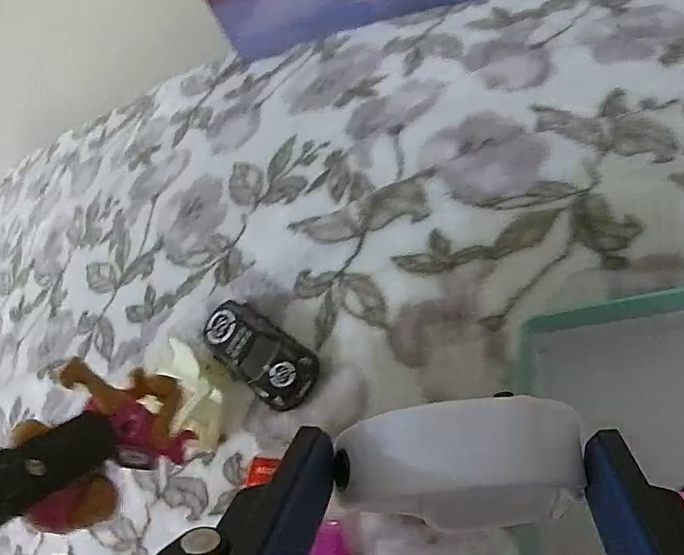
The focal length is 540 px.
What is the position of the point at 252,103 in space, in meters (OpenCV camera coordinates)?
(-0.076, -0.138, 0.412)

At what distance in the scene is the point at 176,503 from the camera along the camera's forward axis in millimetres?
265

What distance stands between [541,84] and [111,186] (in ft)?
1.238

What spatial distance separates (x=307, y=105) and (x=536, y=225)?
20.4cm

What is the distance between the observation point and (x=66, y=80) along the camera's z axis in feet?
1.824

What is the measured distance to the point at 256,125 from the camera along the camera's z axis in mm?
392

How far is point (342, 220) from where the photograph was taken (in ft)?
0.974

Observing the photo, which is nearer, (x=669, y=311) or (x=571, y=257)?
(x=669, y=311)

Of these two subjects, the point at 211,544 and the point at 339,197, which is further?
the point at 339,197

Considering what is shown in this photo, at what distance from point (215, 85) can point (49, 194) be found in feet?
0.817

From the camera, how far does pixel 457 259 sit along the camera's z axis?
0.822 ft

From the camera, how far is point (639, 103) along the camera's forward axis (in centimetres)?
24.3

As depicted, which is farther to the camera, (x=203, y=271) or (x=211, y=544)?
(x=203, y=271)

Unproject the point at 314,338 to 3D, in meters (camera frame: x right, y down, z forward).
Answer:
(-0.014, 0.030, 0.270)

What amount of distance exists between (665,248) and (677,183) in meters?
0.037

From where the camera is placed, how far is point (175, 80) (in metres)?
0.512

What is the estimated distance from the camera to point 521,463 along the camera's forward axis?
3.75 inches
